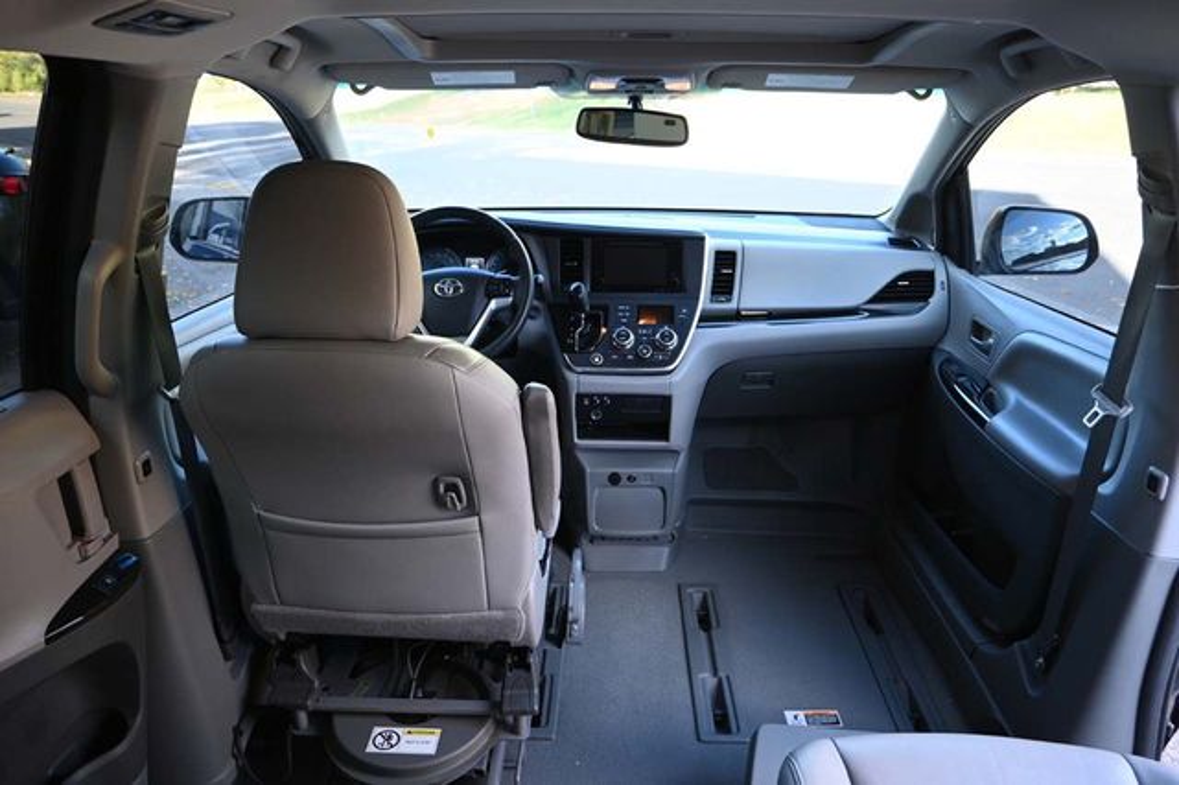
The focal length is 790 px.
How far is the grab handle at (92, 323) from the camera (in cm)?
112.0
